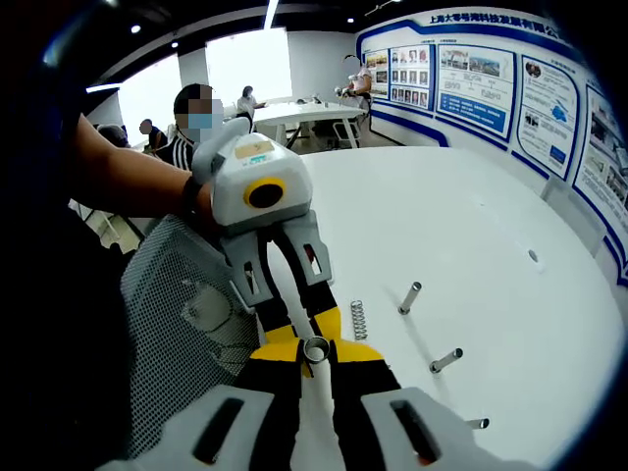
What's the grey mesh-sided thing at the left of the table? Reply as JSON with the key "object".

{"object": "mesh basket"}

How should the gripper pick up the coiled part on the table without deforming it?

Grip it lightly across its sides near the middle, so the coils don't get crushed or stretched.

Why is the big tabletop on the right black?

It isn't, it's white.

distance from camera to the end pin located at (409, 297) in inches? No need to be exact.

9in.

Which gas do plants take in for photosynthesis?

Carbon dioxide

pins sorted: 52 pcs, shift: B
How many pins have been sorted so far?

So far 52 pins have been sorted.

Let me know whether the spot at pixel (264, 406) is farther from the camera than 0.8in. (yes/no)

Yes.

